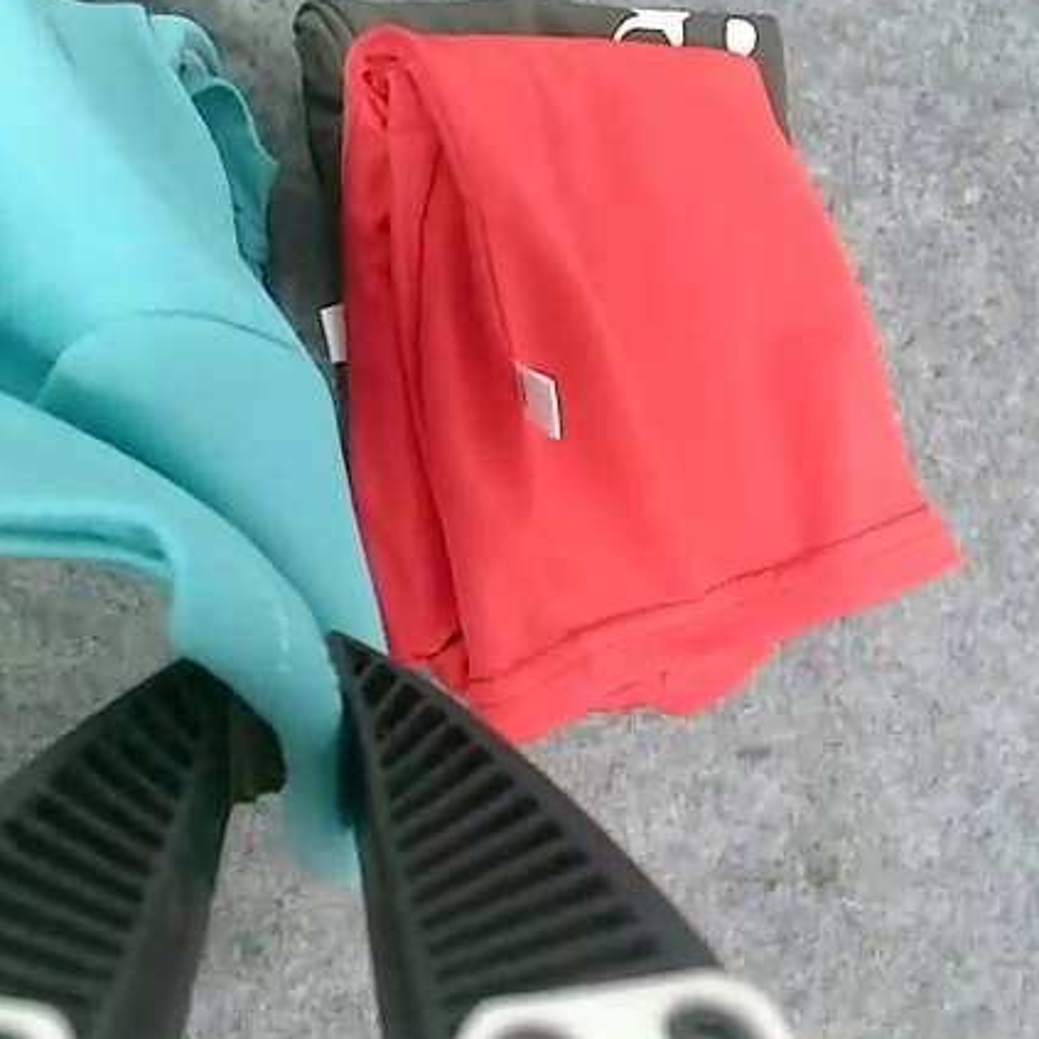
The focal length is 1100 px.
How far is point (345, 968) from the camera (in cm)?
30.4
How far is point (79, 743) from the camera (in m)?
0.107
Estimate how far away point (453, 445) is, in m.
0.254
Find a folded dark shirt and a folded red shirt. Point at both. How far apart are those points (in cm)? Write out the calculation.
Folded dark shirt: pixel (315, 185), depth ≈ 29.9 cm
Folded red shirt: pixel (622, 381), depth ≈ 27.3 cm
Gap across the image ≈ 9.5 cm
Depth gap = 29.9 - 27.3 = 2.6 cm
Straight-line distance = √(gap across the image² + depth gap²) = √(9.5² + 2.6²) = 9.8 cm
